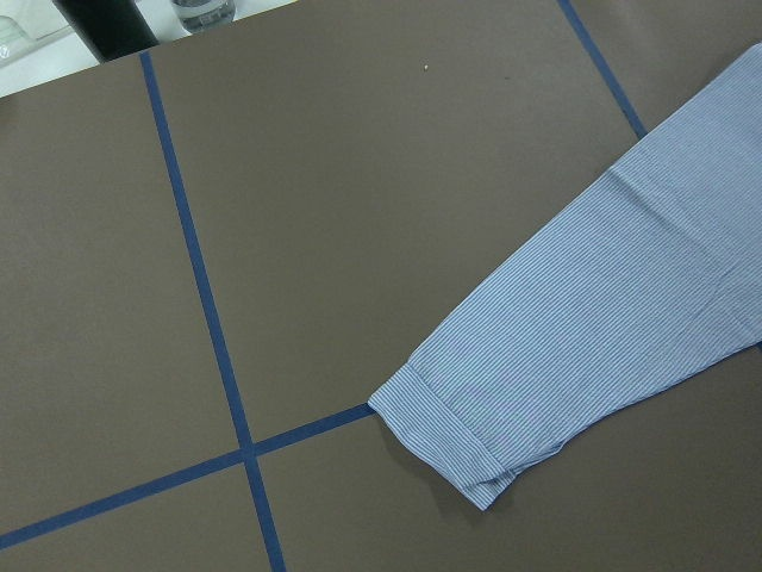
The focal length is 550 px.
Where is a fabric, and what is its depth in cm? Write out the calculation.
Location: (634, 292)
Edge pixels: (557, 215), (693, 373)
Span in the image = sqrt((693 - 557)**2 + (373 - 215)**2) = 208 px
True span ~ 16.1 cm
Depth = focal length * true span / span in the image = 550 * 16.1 / 208 = 42.6 cm
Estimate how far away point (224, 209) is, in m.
0.483
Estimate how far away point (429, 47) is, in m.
0.525
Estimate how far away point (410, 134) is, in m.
0.497
